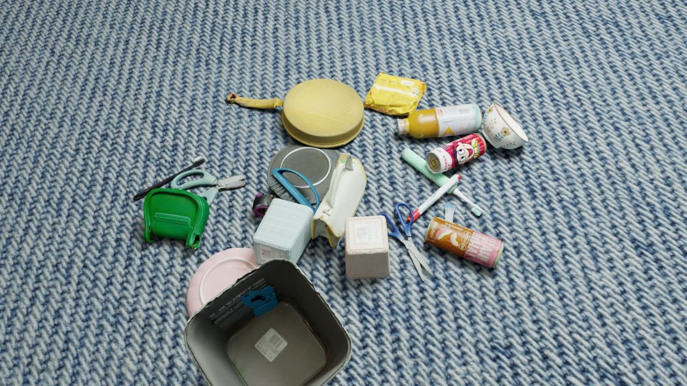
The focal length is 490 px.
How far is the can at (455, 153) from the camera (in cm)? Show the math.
Edge pixels: (426, 165), (485, 140)
Actual size ≈ 13.8 cm
Size in pixels = sqrt((485 - 426)^2 + (165 - 140)^2) = 64 px
Distance = focal length * actual size / size in pixels = 490 * 13.8 / 64 = 105.7 cm
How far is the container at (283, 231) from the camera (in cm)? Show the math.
Edge pixels: (283, 199), (283, 259)
Actual size ≈ 11.7 cm
Size in pixels = 259 - 199 = 60 px
Distance = focal length * actual size / size in pixels = 490 * 11.7 / 60 = 95.5 cm
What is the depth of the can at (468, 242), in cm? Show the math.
Edge pixels: (427, 228), (500, 256)
Actual size ≈ 15.4 cm
Size in pixels = sqrt((500 - 427)^2 + (256 - 228)^2) = 78 px
Distance = focal length * actual size / size in pixels = 490 * 15.4 / 78 = 96.7 cm
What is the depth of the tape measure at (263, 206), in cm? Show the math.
Edge pixels: (270, 193), (256, 215)
Actual size ≈ 5.6 cm
Size in pixels = sqrt((270 - 256)^2 + (215 - 193)^2) = 26 px
Distance = focal length * actual size / size in pixels = 490 * 5.6 / 26 = 105.5 cm
